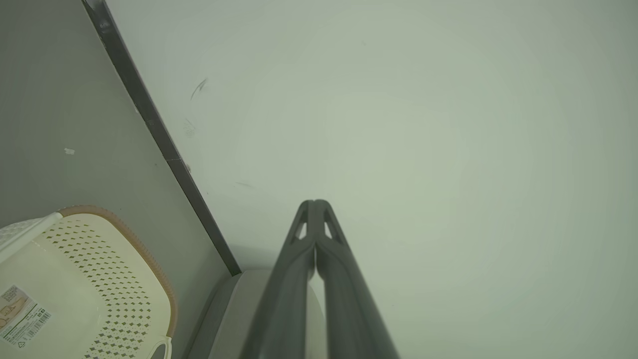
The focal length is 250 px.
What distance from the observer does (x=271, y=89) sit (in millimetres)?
505

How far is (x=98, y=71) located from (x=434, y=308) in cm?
117.1

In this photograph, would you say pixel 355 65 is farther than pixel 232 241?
No

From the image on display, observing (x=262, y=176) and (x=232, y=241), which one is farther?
(x=232, y=241)

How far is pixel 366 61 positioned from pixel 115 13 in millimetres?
500

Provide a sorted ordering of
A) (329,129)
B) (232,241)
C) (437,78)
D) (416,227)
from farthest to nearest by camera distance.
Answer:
(232,241)
(416,227)
(329,129)
(437,78)

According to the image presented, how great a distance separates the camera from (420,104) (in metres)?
0.491

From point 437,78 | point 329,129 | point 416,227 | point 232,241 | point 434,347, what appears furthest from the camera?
point 434,347

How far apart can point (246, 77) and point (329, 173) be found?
0.287 metres

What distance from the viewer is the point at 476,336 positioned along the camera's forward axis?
3.040ft

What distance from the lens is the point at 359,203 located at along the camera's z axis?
0.644 m

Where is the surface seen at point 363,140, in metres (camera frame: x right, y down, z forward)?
(0.107, -0.072, 0.547)

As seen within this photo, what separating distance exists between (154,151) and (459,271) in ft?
3.032

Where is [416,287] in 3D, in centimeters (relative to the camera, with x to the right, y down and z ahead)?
(34.1, 39.5, 80.7)

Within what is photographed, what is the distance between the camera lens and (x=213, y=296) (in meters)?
0.756

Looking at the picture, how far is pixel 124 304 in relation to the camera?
0.414m

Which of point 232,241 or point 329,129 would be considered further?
point 232,241

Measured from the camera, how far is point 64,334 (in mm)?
355

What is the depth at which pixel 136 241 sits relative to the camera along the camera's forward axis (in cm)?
35.6

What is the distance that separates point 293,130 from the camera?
1.810 ft

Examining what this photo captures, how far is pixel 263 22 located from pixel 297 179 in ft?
1.153

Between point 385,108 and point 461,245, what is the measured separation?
1.531 ft

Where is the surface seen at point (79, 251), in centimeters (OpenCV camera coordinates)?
(-37.1, 12.5, 35.7)
